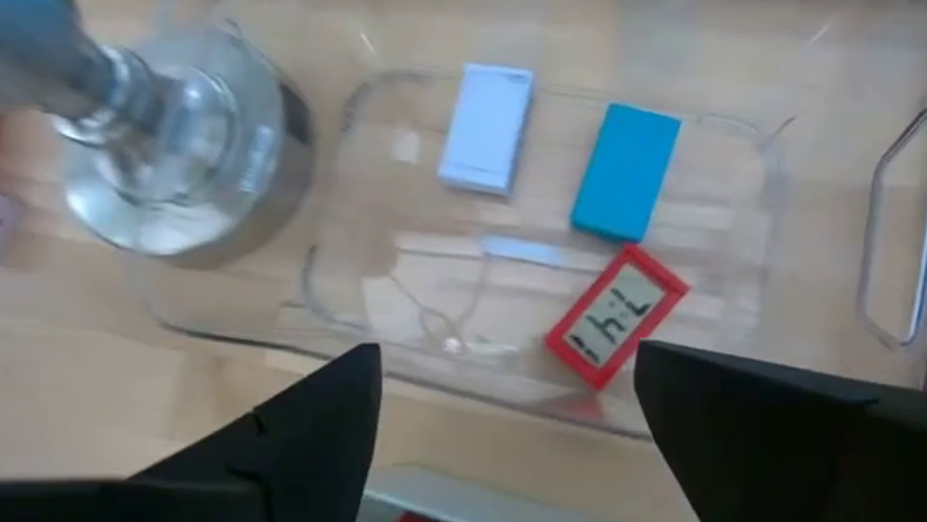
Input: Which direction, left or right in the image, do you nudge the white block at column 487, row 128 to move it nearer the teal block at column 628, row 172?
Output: Right
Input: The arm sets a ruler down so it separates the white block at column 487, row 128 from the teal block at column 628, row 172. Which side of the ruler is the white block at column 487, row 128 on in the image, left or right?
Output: Left
